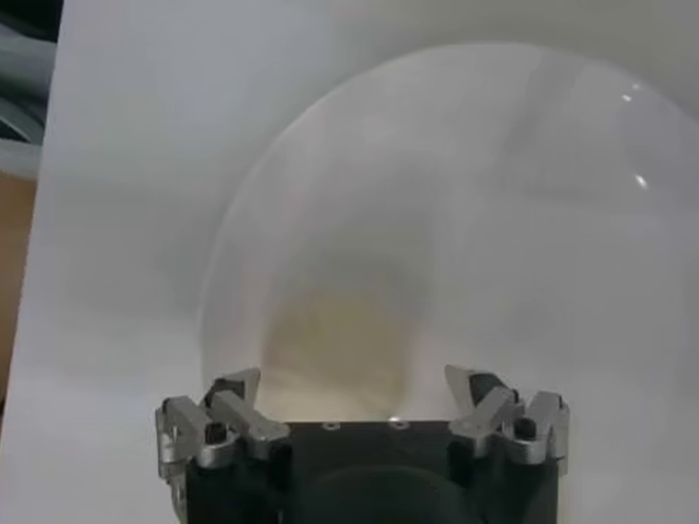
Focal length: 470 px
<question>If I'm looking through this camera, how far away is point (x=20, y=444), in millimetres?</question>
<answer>Approx. 266 millimetres</answer>
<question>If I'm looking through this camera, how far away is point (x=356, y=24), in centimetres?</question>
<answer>Approx. 26.8 centimetres</answer>
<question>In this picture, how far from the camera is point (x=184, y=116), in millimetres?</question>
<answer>Approx. 266 millimetres</answer>
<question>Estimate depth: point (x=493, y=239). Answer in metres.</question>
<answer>Approx. 0.266 metres</answer>
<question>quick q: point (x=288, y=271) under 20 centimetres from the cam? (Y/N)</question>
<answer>N</answer>
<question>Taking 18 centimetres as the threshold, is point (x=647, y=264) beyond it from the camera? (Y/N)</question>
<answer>Y</answer>
